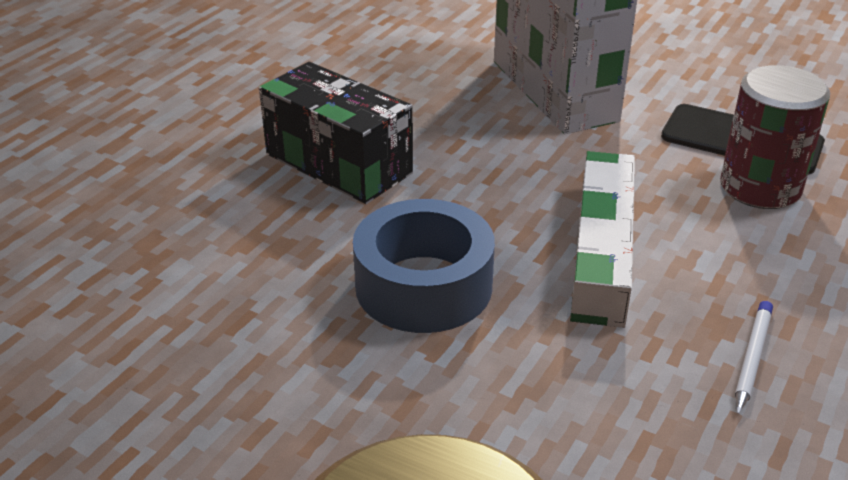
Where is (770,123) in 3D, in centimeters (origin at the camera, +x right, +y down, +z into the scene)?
(29.4, -9.9, 84.2)

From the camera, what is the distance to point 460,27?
3.908ft

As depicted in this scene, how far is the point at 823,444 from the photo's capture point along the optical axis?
2.226 ft

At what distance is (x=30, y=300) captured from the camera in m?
0.798

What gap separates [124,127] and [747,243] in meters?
0.616

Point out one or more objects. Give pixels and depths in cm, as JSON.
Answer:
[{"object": "pen", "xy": [753, 354], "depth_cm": 73.3}]

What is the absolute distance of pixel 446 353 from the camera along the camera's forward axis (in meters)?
0.749

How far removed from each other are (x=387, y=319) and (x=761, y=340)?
28.3 centimetres

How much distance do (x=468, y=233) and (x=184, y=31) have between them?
1.841 feet

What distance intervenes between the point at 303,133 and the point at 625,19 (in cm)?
32.4

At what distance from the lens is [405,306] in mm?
753

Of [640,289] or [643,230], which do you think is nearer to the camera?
[640,289]

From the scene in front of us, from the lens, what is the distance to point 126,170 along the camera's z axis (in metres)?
0.947

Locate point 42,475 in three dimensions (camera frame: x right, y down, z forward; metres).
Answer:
(-0.253, 0.156, 0.659)

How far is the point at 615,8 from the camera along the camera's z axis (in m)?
0.930

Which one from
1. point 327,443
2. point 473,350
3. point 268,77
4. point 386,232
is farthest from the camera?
point 268,77

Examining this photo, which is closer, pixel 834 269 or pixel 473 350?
pixel 473 350

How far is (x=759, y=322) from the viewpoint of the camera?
761mm
